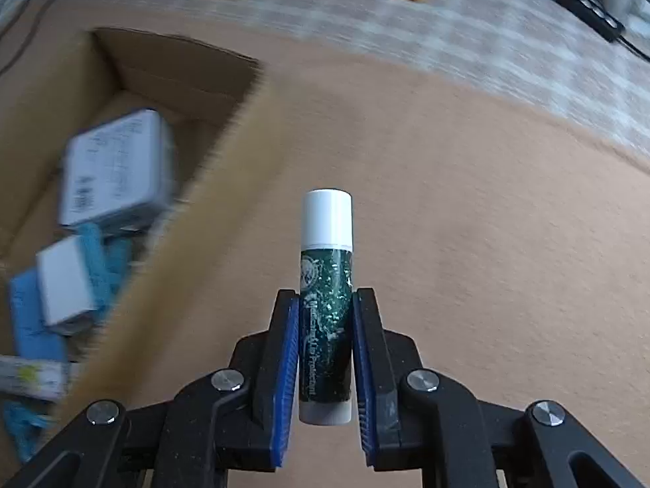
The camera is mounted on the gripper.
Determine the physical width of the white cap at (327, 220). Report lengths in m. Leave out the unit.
0.015

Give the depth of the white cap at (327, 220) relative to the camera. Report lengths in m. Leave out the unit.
0.124

